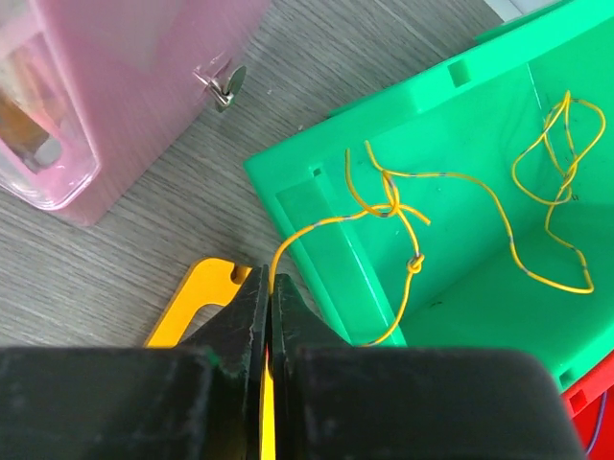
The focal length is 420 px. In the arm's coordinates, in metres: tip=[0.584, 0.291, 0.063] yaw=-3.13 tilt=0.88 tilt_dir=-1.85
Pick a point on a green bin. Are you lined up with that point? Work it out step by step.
Green bin: at (454, 120)
Spot straight below the gripper: (243, 265)
Offset right in the image: about 0.108 m
Offset up in the image: about 0.071 m
Image right, in the arm's axes = (cos(yaw), sin(yaw)) = (cos(-3.13), sin(-3.13)) = (-1.000, -0.012)
Image up, in the arm's axes = (-sin(yaw), cos(yaw)) = (0.012, -1.000)
Move = offset right * image right + offset up * image up = 0.108 * (-1.000, -0.012) + 0.071 * (0.012, -1.000) = (-0.107, -0.072) m
Goal = tip + move = (0.584, 0.291) + (-0.107, -0.072) = (0.477, 0.219) m
Length of the move = sqrt((-0.107)^2 + (-0.072)^2) = 0.129 m
Lined up (within 0.02 m)? 0.129 >= 0.02, so no
